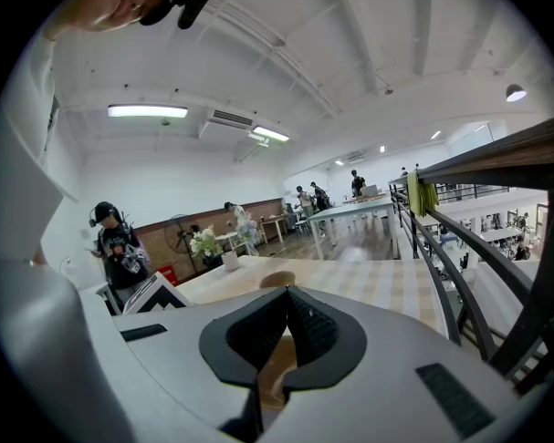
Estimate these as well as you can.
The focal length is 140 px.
Estimate the true distance between the point at column 202, row 294 and the point at column 374, row 134.
4.51 meters
For the log: distance between the point at column 245, row 185 and the point at column 262, row 229?
1.43 meters
depth check: the point at column 196, row 169 vs the point at column 214, row 285, which is farther
the point at column 196, row 169
How far into the scene is the point at column 202, row 294, counting from the camera?
0.50 meters
Which one is less deep in the scene, the point at column 271, row 123 or the point at column 245, row 185?
the point at column 271, row 123
